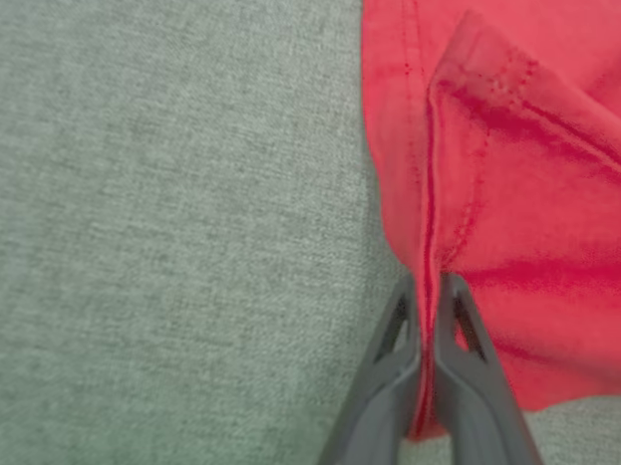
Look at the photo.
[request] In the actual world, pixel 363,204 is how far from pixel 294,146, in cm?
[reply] 2.2 centimetres
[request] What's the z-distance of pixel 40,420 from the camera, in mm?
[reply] 91 millimetres
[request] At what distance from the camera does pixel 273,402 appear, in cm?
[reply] 9.7 centimetres
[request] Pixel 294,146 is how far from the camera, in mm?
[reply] 121 millimetres
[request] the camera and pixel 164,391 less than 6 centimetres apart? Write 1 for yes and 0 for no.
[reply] 0
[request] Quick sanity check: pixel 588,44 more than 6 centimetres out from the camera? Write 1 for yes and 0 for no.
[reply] 1
